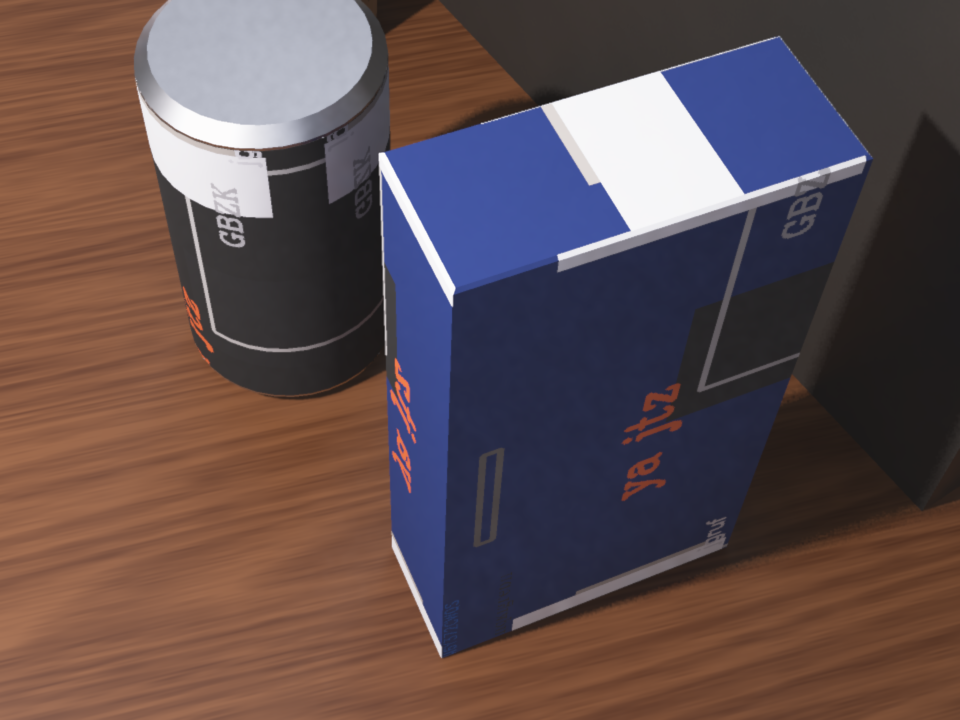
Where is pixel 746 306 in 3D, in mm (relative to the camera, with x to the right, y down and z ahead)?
(59, -12, 324)

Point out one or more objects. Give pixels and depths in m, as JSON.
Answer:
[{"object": "box", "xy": [599, 328], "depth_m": 0.305}]

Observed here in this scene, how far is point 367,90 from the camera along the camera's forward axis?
375 mm

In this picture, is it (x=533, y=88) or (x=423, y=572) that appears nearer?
(x=423, y=572)

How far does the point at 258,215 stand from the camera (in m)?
0.386

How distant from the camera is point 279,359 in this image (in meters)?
0.441

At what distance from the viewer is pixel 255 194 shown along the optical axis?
0.379 meters

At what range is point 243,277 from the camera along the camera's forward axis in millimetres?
409

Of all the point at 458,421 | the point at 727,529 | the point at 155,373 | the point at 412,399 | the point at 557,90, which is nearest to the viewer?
the point at 458,421

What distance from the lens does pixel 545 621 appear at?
1.388ft

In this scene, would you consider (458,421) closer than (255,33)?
Yes

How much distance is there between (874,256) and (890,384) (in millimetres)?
44

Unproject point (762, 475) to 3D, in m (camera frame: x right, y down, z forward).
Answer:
(0.087, 0.036, 0.453)

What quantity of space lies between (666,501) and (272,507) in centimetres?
12.3

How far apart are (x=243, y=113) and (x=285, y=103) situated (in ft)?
0.036

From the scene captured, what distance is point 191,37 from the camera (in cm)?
38.0

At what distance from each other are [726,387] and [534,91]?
0.706ft

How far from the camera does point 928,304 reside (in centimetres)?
39.8
